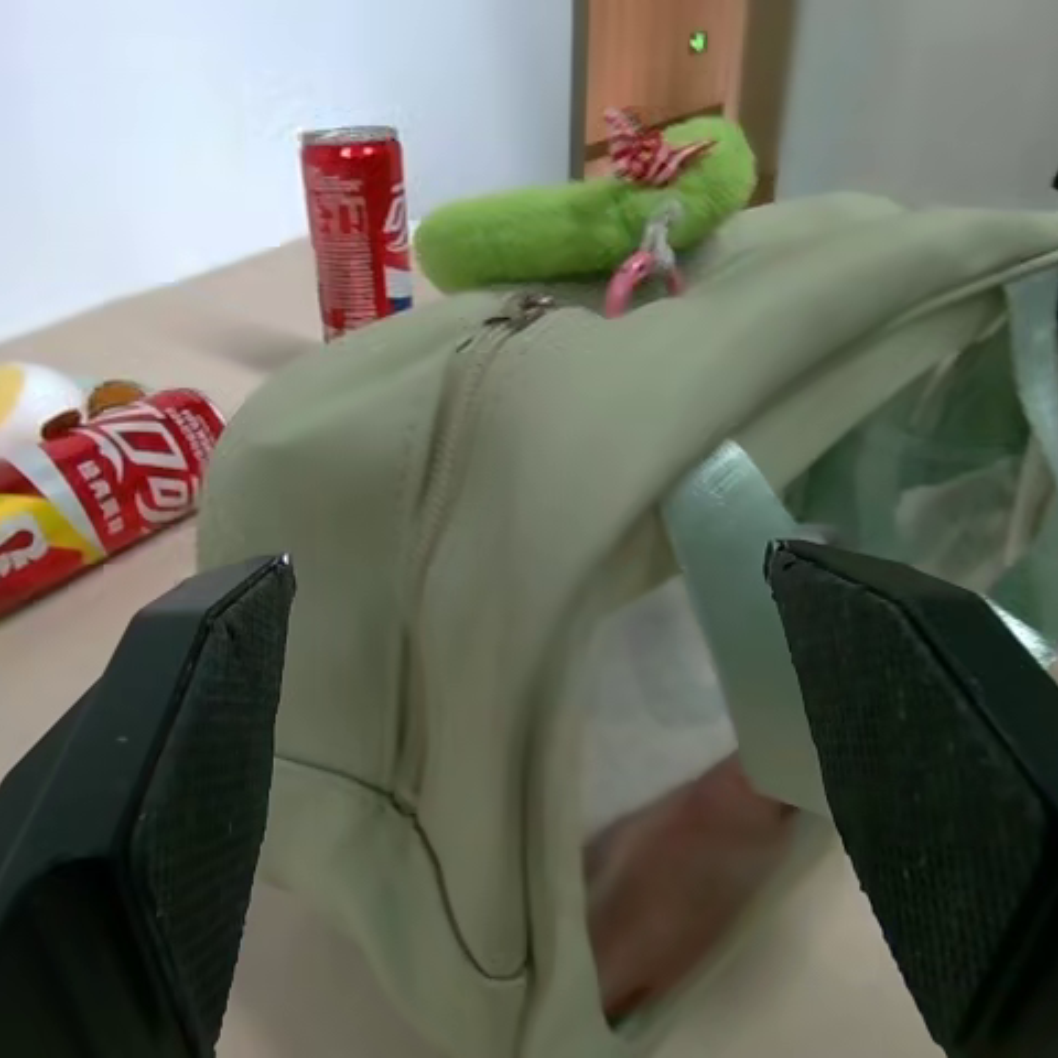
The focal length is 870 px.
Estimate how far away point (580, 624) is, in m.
0.128
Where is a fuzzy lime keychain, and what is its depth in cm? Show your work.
Pixel: (571, 230)
Edges: (418, 260), (748, 147)
Size in pixels = sqrt((748 - 418)**2 + (260 - 147)**2) = 349 px
True size ~ 7.4 cm
Depth = focal length * true size / size in pixels = 870 * 7.4 / 349 = 18.4 cm
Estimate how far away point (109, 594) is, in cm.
35.7
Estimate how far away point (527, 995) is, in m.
0.145
